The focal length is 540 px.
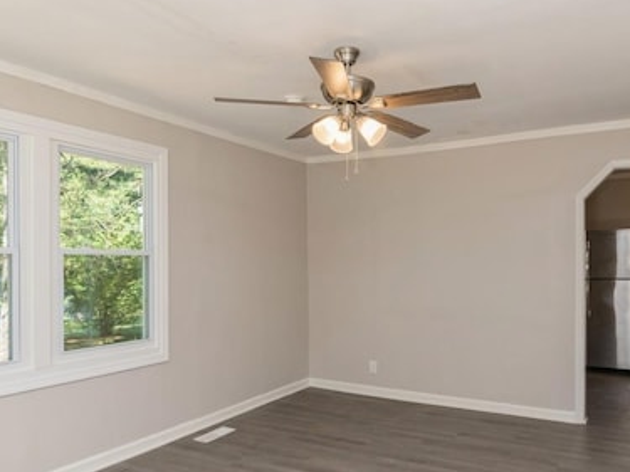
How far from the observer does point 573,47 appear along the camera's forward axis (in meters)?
2.86

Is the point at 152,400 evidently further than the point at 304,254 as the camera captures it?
No

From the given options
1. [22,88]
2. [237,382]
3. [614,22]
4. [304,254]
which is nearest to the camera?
[614,22]

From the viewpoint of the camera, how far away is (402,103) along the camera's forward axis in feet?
8.71

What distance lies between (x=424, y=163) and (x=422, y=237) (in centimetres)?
71

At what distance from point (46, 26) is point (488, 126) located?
3266mm

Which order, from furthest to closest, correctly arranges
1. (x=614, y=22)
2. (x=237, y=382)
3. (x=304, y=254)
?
(x=304, y=254) → (x=237, y=382) → (x=614, y=22)

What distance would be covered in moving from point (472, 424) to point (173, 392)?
8.09 ft

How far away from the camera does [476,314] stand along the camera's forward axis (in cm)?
495

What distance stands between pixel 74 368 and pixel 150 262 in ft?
3.09

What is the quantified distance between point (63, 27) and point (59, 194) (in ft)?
3.85

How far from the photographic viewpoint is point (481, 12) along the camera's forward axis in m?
2.47

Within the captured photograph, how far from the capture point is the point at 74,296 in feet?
12.0

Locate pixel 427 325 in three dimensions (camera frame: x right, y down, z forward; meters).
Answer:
(1.10, 0.87, 5.19)

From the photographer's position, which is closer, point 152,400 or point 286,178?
point 152,400

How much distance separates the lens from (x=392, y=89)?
11.6 feet

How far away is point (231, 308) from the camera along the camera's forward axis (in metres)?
4.82

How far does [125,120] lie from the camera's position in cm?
392

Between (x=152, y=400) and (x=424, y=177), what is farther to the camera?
(x=424, y=177)

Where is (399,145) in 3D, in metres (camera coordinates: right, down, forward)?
(0.80, -0.85, 5.15)

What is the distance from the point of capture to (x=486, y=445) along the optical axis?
3.90 metres

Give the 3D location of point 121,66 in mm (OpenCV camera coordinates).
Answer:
(-1104, -967, 3224)

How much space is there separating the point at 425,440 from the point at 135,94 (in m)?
3.26
